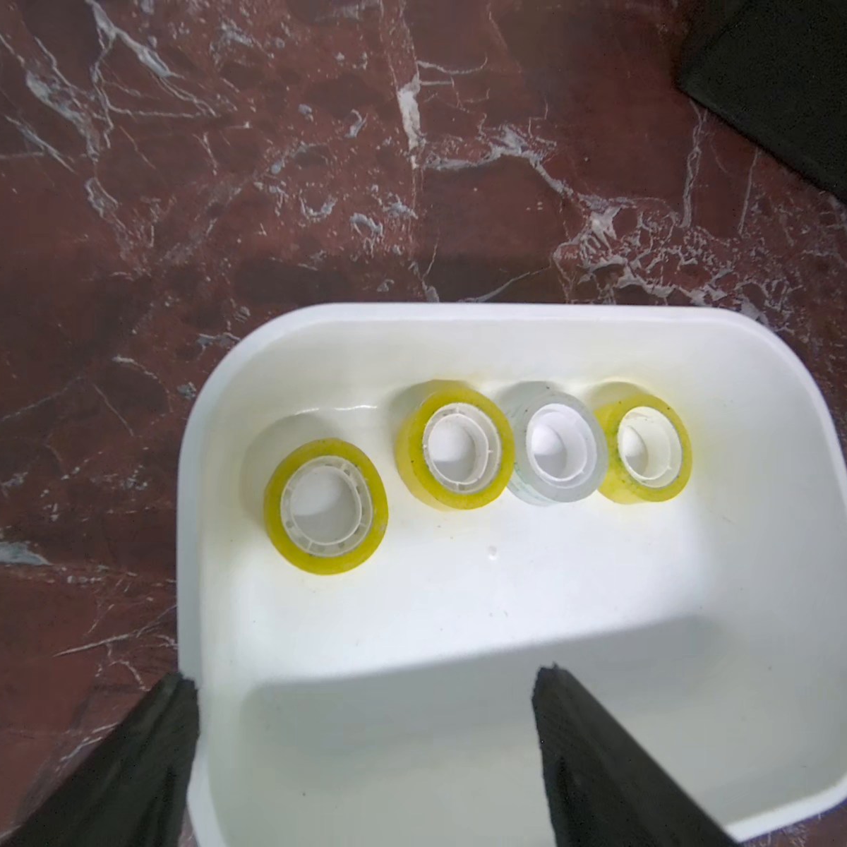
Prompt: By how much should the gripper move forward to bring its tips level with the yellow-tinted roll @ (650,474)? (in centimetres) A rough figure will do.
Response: 13 centimeters

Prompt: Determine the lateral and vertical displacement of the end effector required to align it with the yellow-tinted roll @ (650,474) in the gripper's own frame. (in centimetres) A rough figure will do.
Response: Right 13 centimeters, then down 3 centimeters

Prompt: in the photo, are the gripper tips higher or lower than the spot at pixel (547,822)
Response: Higher

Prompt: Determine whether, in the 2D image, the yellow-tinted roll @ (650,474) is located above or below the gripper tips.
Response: Above

